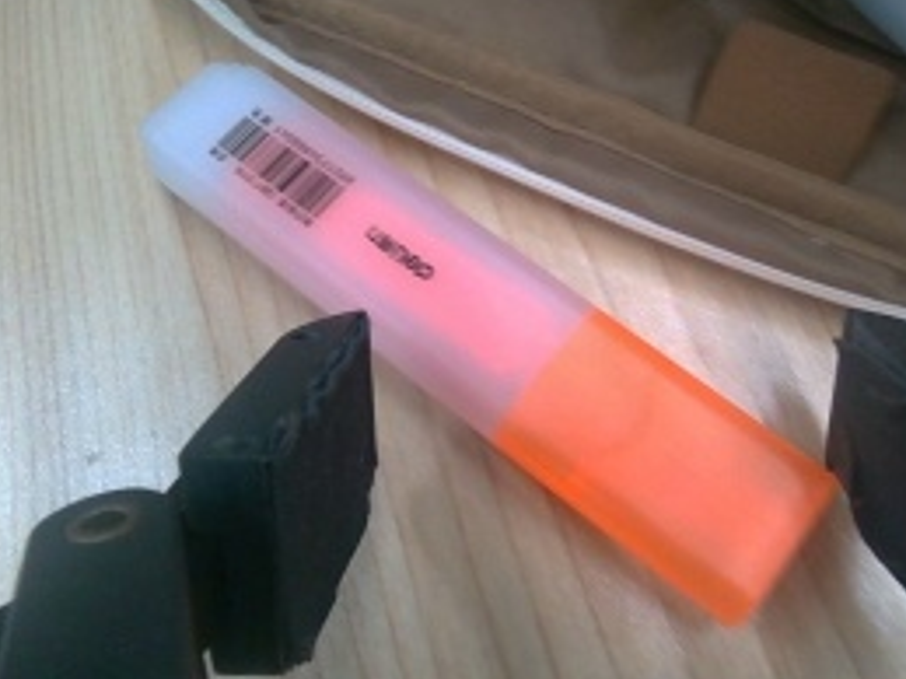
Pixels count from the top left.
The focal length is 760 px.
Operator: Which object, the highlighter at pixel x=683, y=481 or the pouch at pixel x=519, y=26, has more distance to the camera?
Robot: pouch
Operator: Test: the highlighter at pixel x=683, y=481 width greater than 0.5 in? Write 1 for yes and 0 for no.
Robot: 1
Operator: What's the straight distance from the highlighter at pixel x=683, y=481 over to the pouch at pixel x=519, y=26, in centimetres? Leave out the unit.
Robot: 9
